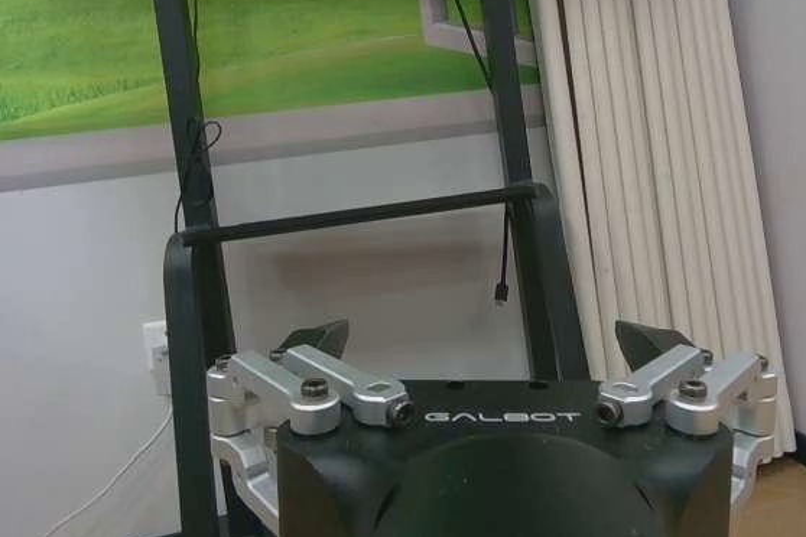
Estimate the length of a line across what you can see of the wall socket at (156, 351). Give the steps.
Actual span ≈ 12.7 cm
Endpoints: (153, 322), (161, 395)
Apparent span = √((161 − 153)² + (395 − 322)²) = 73 px
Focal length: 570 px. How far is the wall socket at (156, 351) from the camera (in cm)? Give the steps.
Depth = focal length × actual span ÷ apparent span = 570 × 12.7 ÷ 73 = 99.2 cm
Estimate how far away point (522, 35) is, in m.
1.093
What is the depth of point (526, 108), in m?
1.099
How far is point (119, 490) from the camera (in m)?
0.979
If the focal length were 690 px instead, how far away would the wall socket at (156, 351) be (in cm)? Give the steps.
Depth = focal length × actual span ÷ apparent span = 690 × 12.7 ÷ 73 = 120.0 cm
